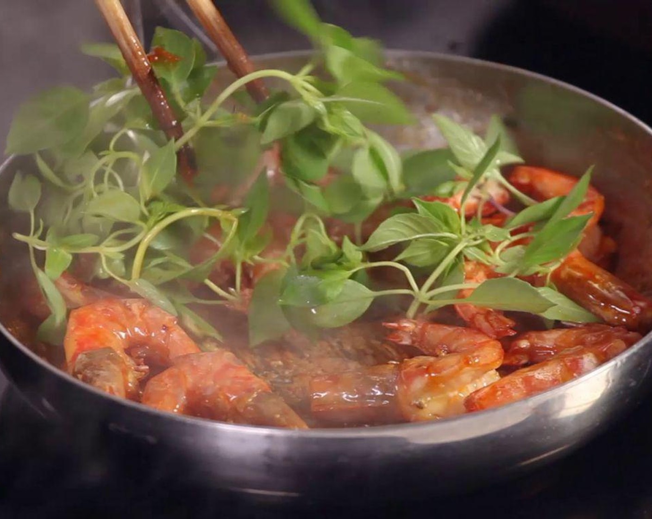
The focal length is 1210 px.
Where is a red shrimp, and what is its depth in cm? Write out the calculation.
Location: (410, 378)
Edge pixels: (311, 410), (502, 348)
Span in pixels = sqrt((502 - 311)^2 + (410 - 348)^2) = 201 px
Actual span: about 8.6 cm
Depth = focal length * actual span / span in pixels = 1210 * 8.6 / 201 = 51.8 cm
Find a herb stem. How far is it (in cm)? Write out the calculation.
Location: (172, 219)
Edge pixels: (134, 257), (228, 212)
Span in pixels = sqrt((228 - 134)^2 + (257 - 212)^2) = 104 px
Actual span: about 4.8 cm
Depth = focal length * actual span / span in pixels = 1210 * 4.8 / 104 = 55.8 cm
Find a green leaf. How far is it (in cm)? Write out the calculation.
Location: (509, 295)
Edge pixels: (459, 300), (554, 303)
Span in pixels = sqrt((554 - 459)^2 + (303 - 300)^2) = 95 px
Actual span: about 4.1 cm
Depth = focal length * actual span / span in pixels = 1210 * 4.1 / 95 = 52.2 cm
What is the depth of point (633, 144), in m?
0.647
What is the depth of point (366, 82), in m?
0.539
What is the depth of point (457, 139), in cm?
62.4
